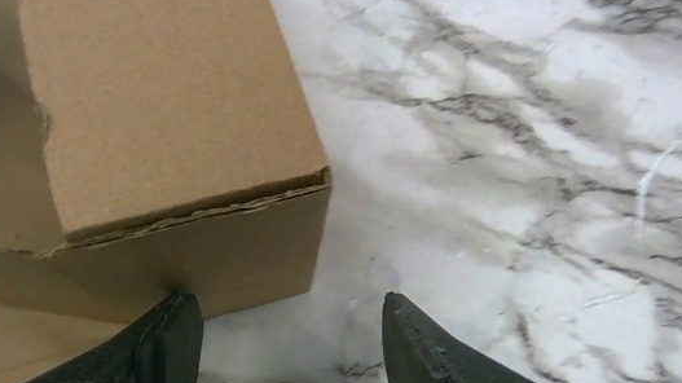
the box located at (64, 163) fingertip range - 6.9 cm
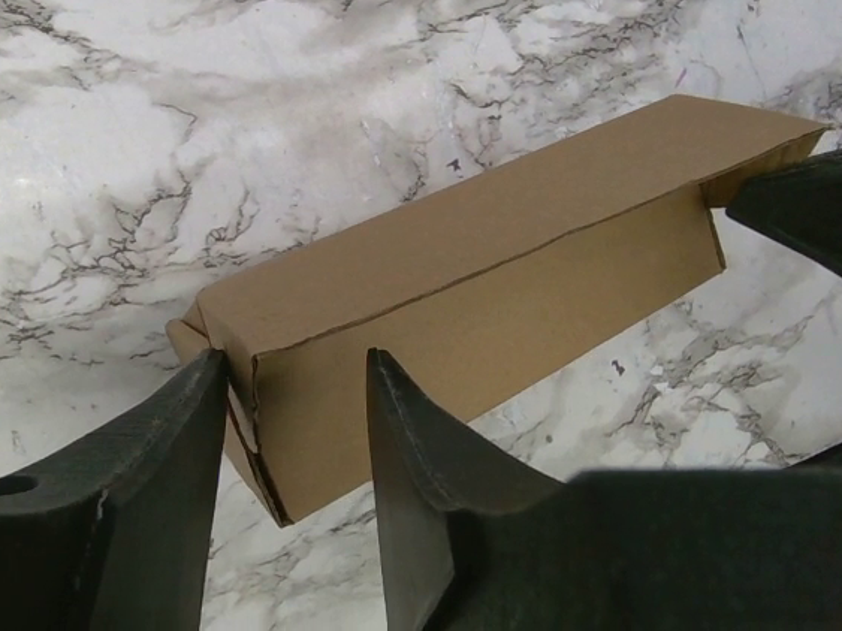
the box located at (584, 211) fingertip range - 9.1 cm
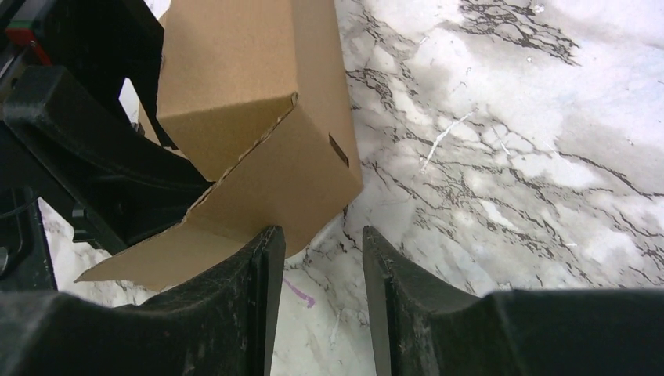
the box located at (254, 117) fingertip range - 6.0 cm
